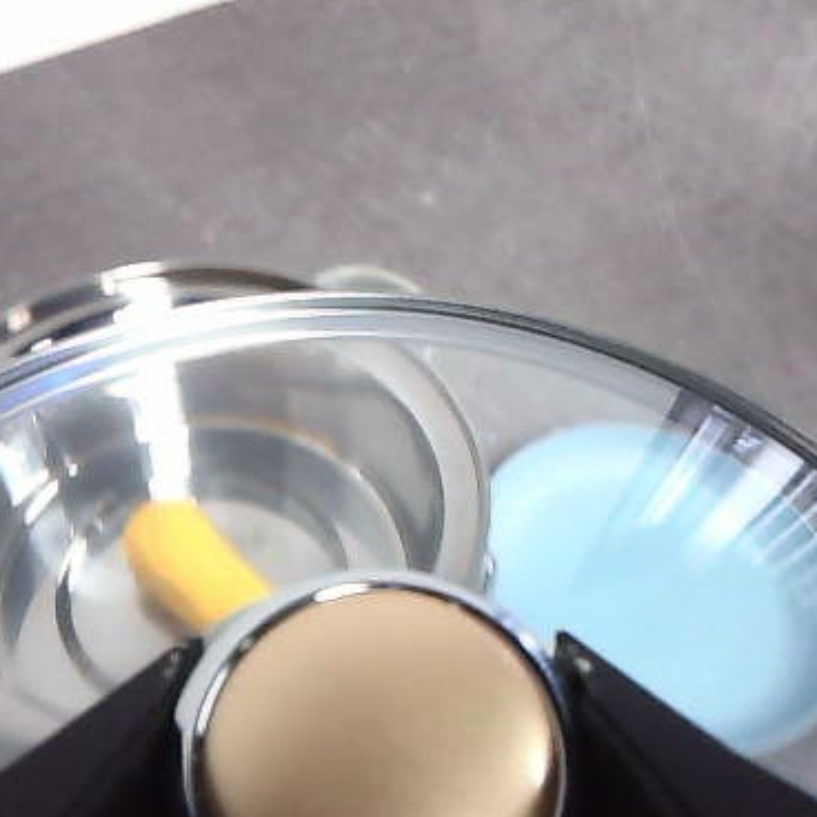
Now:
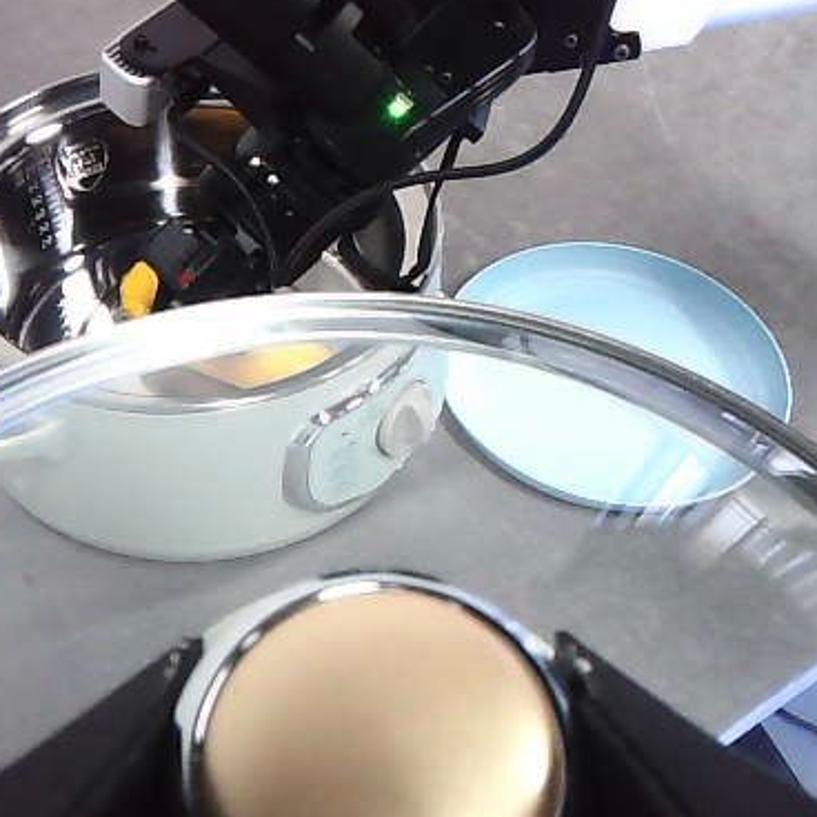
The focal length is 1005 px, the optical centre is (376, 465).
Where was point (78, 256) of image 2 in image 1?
[51, 486]
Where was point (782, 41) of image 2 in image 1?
[801, 142]
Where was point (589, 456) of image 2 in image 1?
hidden
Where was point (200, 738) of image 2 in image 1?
moved
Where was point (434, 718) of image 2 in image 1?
moved
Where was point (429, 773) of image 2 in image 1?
moved
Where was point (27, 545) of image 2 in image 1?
out of view
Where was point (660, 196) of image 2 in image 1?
[688, 341]
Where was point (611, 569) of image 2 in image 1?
out of view
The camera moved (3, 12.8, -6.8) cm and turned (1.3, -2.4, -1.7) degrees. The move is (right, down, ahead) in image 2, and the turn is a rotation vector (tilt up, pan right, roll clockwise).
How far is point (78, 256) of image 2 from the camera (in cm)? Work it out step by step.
Match in image 1: (51, 486)
Lens distortion: small
With the camera's turn undone = (51, 486) rotated by (-1.3, 2.4, 1.7) degrees = (96, 500)
Parallax in y = 500 - 256 = 244 px
Pixels from centre = 500 - 465 = 35 px
Depth = (focal length * move down - pixels from centre * move ahead) / parallax = (1005 * 12.8 - 35 * (-6.8)) / 244 = (12864 - (-238)) / 244 = 13102 / 244 = 53.7 cm
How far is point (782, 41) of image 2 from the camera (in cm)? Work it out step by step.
Match in image 1: (801, 142)
Lens distortion: small
With the camera's turn undone = (801, 142) rotated by (-1.3, 2.4, 1.7) degrees = (858, 175)
Parallax in y = 175 - 41 = 134 px
Pixels from centre = 175 - 465 = -290 px
Depth = (focal length * move down - pixels from centre * move ahead) / parallax = (1005 * 12.8 - (-290) * (-6.8)) / 134 = (12864 - 1972) / 134 = 10892 / 134 = 81.3 cm
